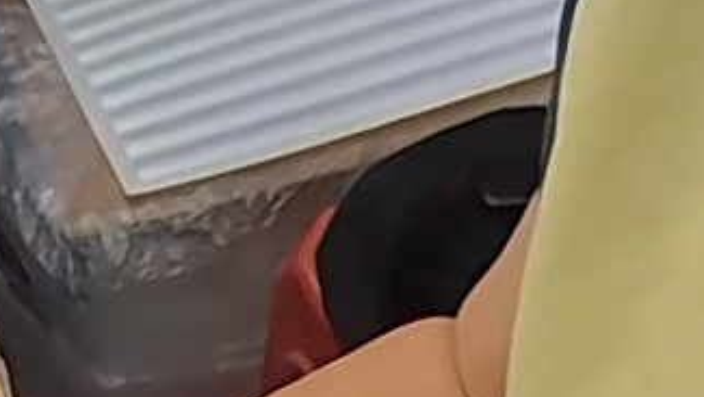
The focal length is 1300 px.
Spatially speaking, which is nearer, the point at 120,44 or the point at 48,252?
the point at 48,252

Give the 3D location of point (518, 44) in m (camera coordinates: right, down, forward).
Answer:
(0.132, -0.122, 1.033)

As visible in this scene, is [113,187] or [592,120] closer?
[592,120]

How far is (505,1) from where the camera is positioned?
1076mm

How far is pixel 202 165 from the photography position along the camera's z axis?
93.1cm

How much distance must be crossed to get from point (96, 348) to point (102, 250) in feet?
0.325

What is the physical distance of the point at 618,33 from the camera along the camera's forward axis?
0.883 feet

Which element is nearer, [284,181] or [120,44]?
[284,181]

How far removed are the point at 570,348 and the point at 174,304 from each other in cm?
68.0

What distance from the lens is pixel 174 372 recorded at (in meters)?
1.015

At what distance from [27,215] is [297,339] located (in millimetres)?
205

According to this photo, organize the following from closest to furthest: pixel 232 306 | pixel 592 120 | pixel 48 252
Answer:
pixel 592 120, pixel 48 252, pixel 232 306

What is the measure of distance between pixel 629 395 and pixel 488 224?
0.546 meters

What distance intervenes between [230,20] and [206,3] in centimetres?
3.3

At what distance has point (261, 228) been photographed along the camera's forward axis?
3.044 ft

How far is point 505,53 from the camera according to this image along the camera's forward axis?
1027 millimetres

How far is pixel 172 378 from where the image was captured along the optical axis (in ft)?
3.346

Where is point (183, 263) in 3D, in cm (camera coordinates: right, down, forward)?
(-11.9, 4.6, 91.0)

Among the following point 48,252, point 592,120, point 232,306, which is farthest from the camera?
point 232,306

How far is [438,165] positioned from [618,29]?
1.902 ft

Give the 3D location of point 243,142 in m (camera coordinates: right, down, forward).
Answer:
(-0.079, -0.041, 0.950)

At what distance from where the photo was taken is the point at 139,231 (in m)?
0.904

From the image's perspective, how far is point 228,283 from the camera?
944mm
